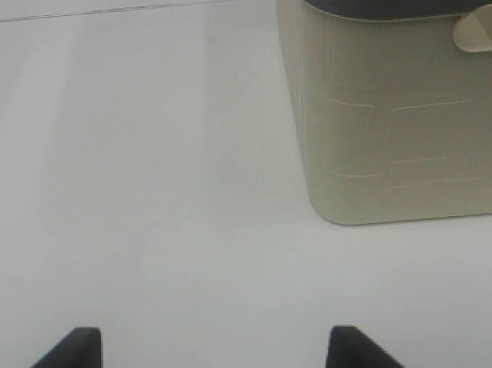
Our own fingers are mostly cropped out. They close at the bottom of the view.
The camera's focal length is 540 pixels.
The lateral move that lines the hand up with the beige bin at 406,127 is 0.12 metres to the right.
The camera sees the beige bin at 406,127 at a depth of 0.32 metres.
